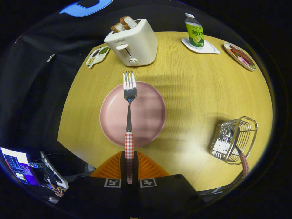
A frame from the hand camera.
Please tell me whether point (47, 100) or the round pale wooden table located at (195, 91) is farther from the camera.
My answer is point (47, 100).
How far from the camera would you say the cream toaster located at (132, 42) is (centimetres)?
21.8 cm or so.
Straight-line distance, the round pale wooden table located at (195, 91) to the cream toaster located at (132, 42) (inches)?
Around 9.1 in, point to point.
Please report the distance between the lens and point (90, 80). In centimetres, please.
41.6 cm, roughly.
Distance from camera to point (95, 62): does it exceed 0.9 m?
no
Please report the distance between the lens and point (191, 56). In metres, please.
It's about 0.293 m away.
